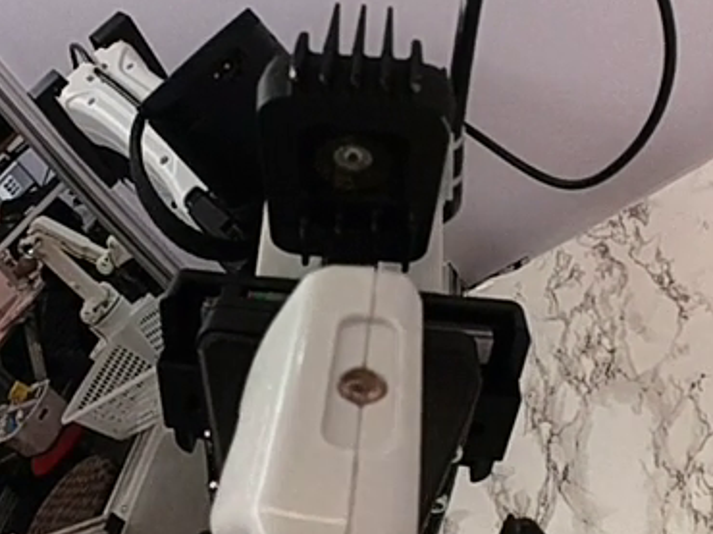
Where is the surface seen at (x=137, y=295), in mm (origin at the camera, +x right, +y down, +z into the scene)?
(-470, 66, 1380)

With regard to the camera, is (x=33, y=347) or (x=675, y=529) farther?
(x=33, y=347)

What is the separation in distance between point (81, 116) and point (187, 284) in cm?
28.3

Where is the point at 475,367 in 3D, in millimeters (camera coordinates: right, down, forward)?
(30, 25, 164)

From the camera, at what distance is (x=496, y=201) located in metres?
0.711

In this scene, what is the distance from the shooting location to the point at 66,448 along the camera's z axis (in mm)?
2263

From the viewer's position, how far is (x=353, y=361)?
0.073 m

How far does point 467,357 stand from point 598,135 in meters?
0.555

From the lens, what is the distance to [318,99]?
0.374 feet

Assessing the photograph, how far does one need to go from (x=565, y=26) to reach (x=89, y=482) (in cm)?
129.5

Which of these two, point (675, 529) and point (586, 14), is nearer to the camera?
point (675, 529)

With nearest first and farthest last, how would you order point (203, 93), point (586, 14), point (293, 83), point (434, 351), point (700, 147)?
point (293, 83) < point (434, 351) < point (203, 93) < point (586, 14) < point (700, 147)

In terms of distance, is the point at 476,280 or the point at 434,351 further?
the point at 476,280

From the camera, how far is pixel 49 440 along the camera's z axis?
7.307 ft

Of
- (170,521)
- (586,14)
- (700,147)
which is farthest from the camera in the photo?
(170,521)

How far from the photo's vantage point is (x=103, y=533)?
807 mm

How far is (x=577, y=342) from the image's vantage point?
55.1 cm

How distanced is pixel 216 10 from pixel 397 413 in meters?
0.642

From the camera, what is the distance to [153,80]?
0.388 meters

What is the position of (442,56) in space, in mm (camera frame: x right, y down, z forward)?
(85, -206, 627)

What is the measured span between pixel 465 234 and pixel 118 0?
1.517 feet

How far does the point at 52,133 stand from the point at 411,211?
0.727m

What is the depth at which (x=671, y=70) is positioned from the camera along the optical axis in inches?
23.50
